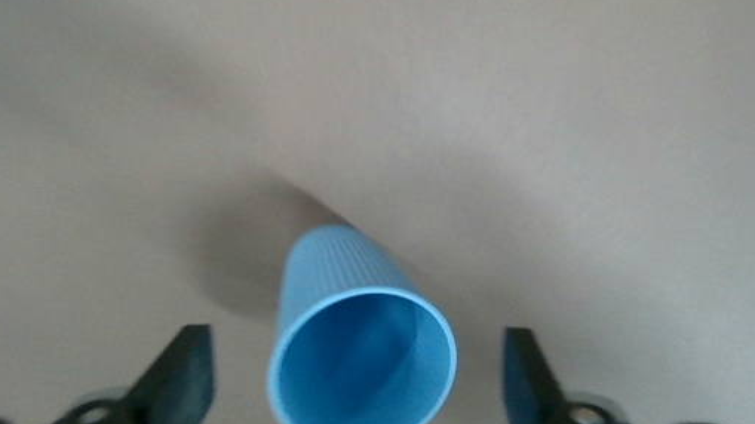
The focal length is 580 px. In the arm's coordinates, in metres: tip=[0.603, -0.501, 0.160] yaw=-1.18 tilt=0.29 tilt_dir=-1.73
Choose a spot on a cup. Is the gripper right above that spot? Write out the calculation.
Cup: pixel (364, 360)
Where the gripper would land: (332, 292)
Error right in the image ≈ 0.020 m
Error up in the image ≈ -0.064 m
Image right, in the arm's axes = (cos(yaw), sin(yaw)) = (cos(-1.18), sin(-1.18)) = (0.381, -0.925)
Image up, in the arm's axes = (-sin(yaw), cos(yaw)) = (0.925, 0.381)
Move = error right · image right + error up · image up = 0.020 · (0.381, -0.925) + (-0.064) · (0.925, 0.381) = (-0.052, -0.043) m
Goal = tip + move = (0.603, -0.501) + (-0.052, -0.043) = (0.551, -0.544) m
Distance to move = √((-0.052)² + (-0.043)²) = 0.067 m
Lined up (within 0.02 m)? 0.067 ≥ 0.02, so no
